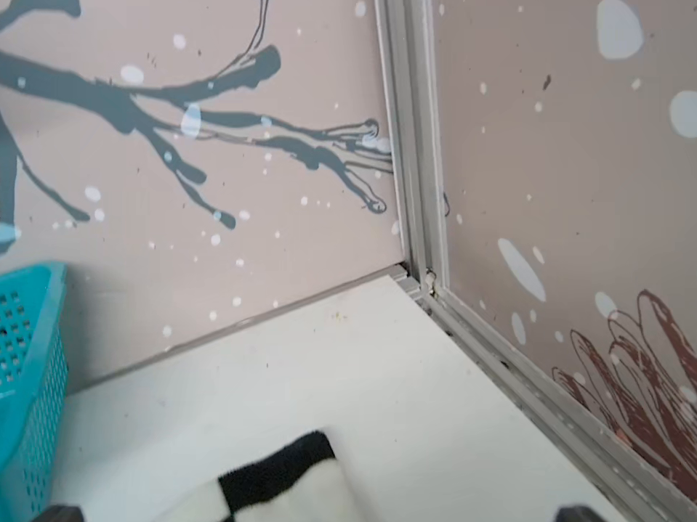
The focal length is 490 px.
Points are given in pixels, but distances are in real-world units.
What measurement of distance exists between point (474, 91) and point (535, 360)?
23.2 centimetres

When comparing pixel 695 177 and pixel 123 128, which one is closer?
pixel 695 177

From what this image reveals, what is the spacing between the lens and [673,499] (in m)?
0.352

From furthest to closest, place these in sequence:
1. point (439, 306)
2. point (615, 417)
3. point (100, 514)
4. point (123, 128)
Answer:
1. point (439, 306)
2. point (123, 128)
3. point (615, 417)
4. point (100, 514)

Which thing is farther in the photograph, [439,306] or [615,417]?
[439,306]

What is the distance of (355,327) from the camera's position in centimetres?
48.4

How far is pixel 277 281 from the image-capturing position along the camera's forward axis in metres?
0.557

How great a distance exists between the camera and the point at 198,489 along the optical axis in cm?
33.4

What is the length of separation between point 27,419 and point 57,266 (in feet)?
0.601

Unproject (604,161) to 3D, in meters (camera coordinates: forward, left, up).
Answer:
(0.330, -0.164, 0.061)

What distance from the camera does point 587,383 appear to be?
410 mm

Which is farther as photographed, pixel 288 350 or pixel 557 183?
pixel 288 350

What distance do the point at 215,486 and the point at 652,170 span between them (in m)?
0.334

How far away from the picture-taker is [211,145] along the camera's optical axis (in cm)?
48.3

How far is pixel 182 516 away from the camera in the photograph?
32.1 cm

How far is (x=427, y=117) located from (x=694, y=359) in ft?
0.957

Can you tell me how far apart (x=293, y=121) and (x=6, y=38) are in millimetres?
262

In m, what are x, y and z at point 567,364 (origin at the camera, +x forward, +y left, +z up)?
(0.425, -0.180, -0.080)

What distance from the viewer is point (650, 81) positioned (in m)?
0.285

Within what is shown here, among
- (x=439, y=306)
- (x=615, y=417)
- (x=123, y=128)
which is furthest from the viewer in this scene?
(x=439, y=306)

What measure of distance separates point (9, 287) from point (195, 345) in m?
0.180

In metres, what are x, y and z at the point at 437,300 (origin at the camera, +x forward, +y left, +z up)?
(0.570, -0.099, -0.041)

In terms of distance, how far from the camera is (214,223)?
20.06 inches
